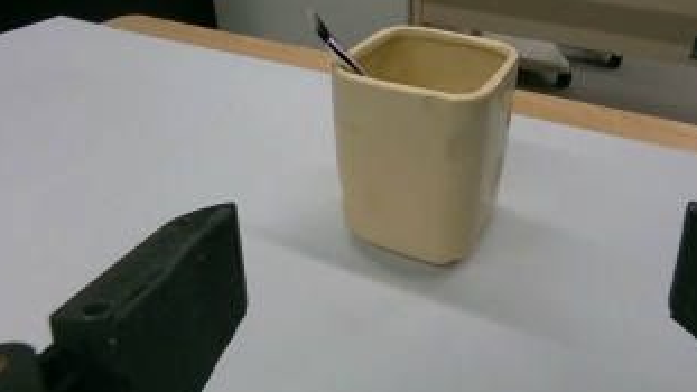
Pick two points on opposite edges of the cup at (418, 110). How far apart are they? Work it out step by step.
Physical span: about 12.9 cm
Edge pixels: (394, 252), (432, 29)
Span in the image = sqrt((432 - 394)^2 + (252 - 29)^2) = 226 px
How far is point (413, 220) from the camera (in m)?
0.256
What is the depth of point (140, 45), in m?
0.546
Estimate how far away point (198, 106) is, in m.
0.432
